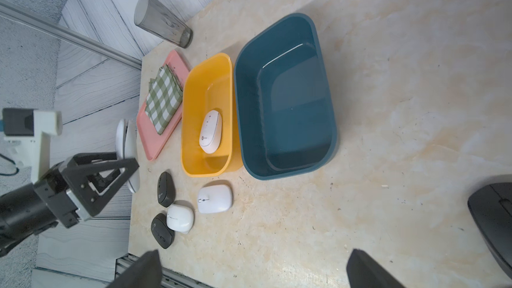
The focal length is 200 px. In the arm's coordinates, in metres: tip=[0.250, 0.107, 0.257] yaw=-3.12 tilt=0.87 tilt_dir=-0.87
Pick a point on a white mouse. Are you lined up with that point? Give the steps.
White mouse: at (215, 195)
Going straight down, the gripper lands at: (358, 204)
Offset right in the image: about -0.280 m
Offset up in the image: about -0.003 m
Image right, in the arm's axes = (cos(yaw), sin(yaw)) = (cos(-3.12), sin(-3.12)) = (-1.000, -0.022)
Image up, in the arm's axes = (-sin(yaw), cos(yaw)) = (0.022, -1.000)
Move = offset right * image right + offset up * image up = -0.280 * (-1.000, -0.022) + (-0.003) * (0.022, -1.000) = (0.280, 0.009) m
Target = tip + move = (0.250, 0.107) + (0.280, 0.009) = (0.530, 0.116) m
Distance to move = sqrt(0.280^2 + 0.009^2) = 0.280 m
Lined up (within 0.02 m)? 0.280 >= 0.02, so no
